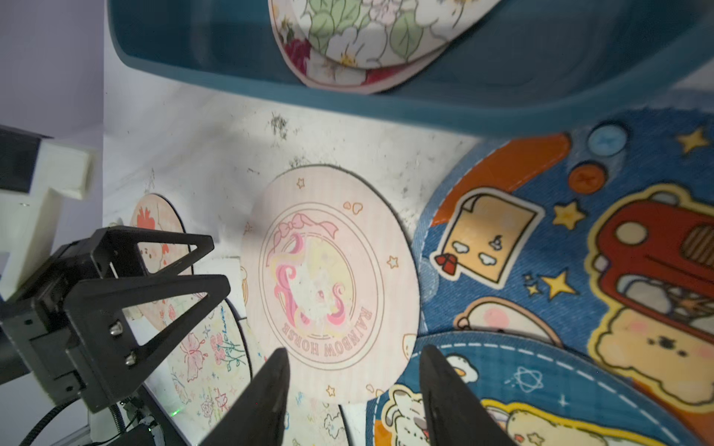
Looking at the blue denim-look round coaster @ (x=579, y=239) and the spot at pixel (x=214, y=129), the camera sits closer to the blue denim-look round coaster @ (x=579, y=239).
The spot at pixel (x=212, y=206) has a depth from the camera of 27.5 centimeters.
The z-distance from the camera to the spot at pixel (x=409, y=20) is 14.5 centimeters.
The picture puts the spot at pixel (x=264, y=214) at a depth of 23.4 centimeters.
